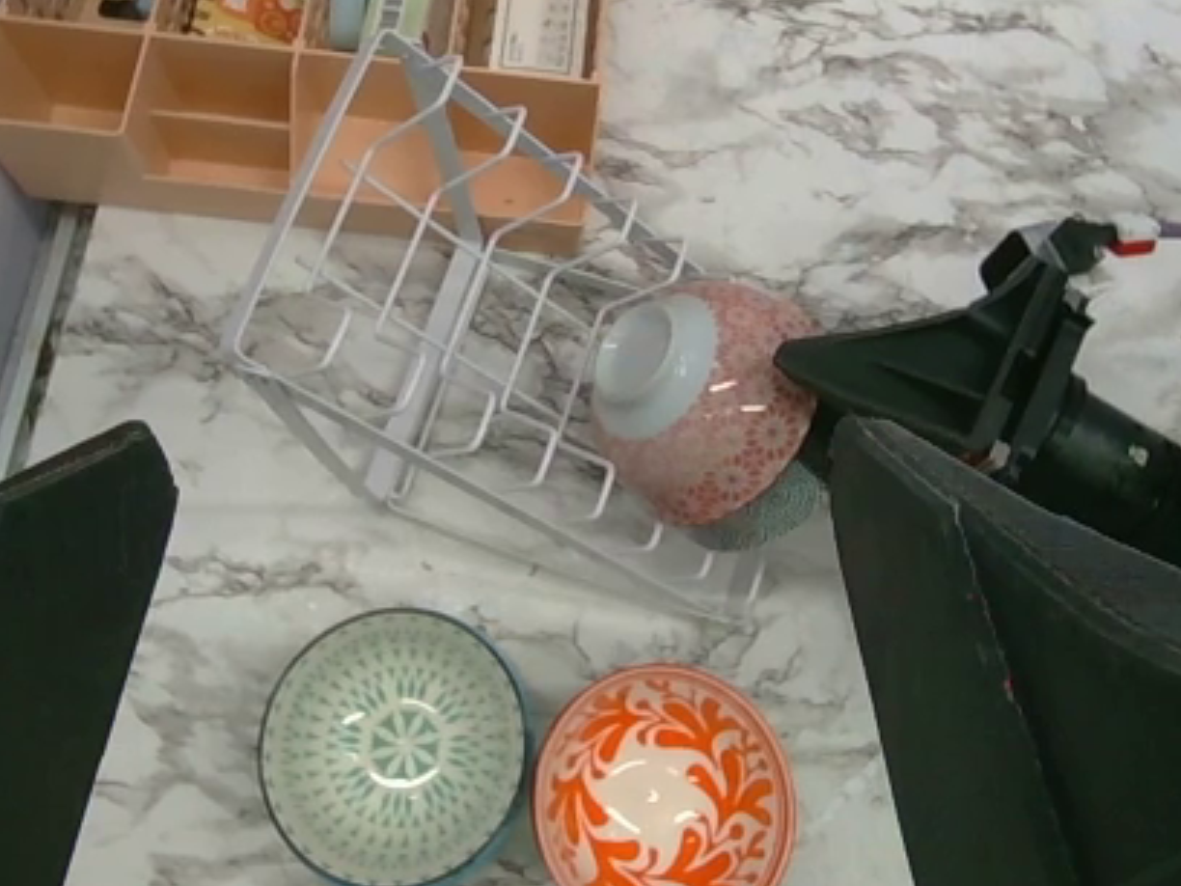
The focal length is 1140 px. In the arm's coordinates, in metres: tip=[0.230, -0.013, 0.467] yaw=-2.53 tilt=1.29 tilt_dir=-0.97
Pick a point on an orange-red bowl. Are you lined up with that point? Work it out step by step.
Orange-red bowl: at (664, 794)
Spot straight below the gripper: (488, 694)
Error right in the picture: about 0.084 m
Error up in the picture: about -0.043 m
Picture right, in the arm's axes = (cos(yaw), sin(yaw)) = (cos(-2.53), sin(-2.53)) = (-0.819, -0.574)
Picture up, in the arm's axes = (-sin(yaw), cos(yaw)) = (0.574, -0.819)
Move = error right * picture right + error up * picture up = 0.084 * (-0.819, -0.574) + (-0.043) * (0.574, -0.819) = (-0.093, -0.013) m
Goal = tip + move = (0.230, -0.013) + (-0.093, -0.013) = (0.137, -0.026) m
Distance to move = sqrt((-0.093)^2 + (-0.013)^2) = 0.094 m
Lined up (within 0.02 m)? 0.094 >= 0.02, so no
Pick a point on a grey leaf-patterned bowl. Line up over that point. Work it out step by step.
Grey leaf-patterned bowl: at (392, 728)
Spot straight below the gripper: (488, 694)
Error right in the picture: about -0.045 m
Error up in the picture: about -0.014 m
Picture right, in the arm's axes = (cos(yaw), sin(yaw)) = (cos(-2.53), sin(-2.53)) = (-0.819, -0.574)
Picture up, in the arm's axes = (-sin(yaw), cos(yaw)) = (0.574, -0.819)
Move = error right * picture right + error up * picture up = -0.045 * (-0.819, -0.574) + (-0.014) * (0.574, -0.819) = (0.029, 0.037) m
Goal = tip + move = (0.230, -0.013) + (0.029, 0.037) = (0.259, 0.024) m
Distance to move = sqrt(0.029^2 + 0.037^2) = 0.047 m
Lined up to begin with (within 0.02 m)? 0.047 >= 0.02, so no
